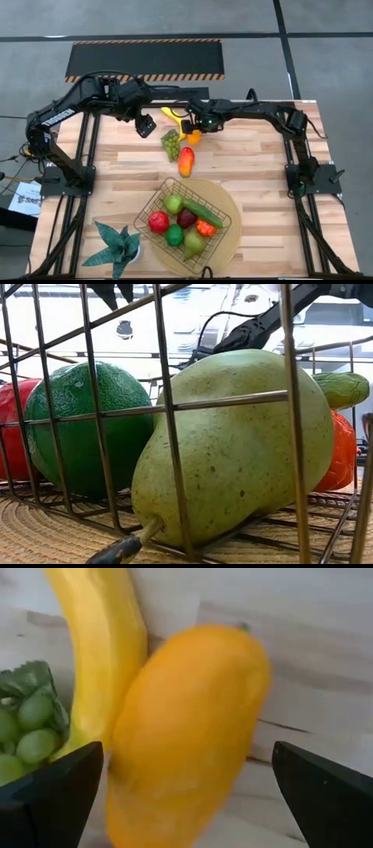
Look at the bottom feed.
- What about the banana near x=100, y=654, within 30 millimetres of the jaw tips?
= No.
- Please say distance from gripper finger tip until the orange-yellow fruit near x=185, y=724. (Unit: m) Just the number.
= 0.017
